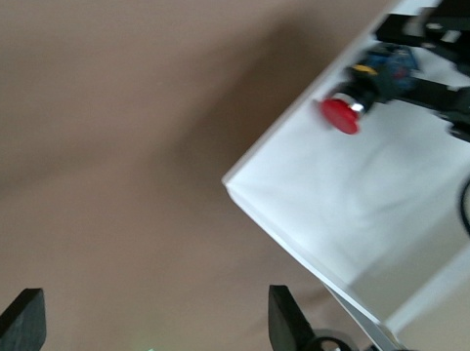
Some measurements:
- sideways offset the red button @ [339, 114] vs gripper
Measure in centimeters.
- 13.1 cm to the right
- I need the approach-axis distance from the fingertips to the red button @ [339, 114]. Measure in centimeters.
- 13.6 cm
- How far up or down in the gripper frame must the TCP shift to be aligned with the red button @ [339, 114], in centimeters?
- 8.0 cm up
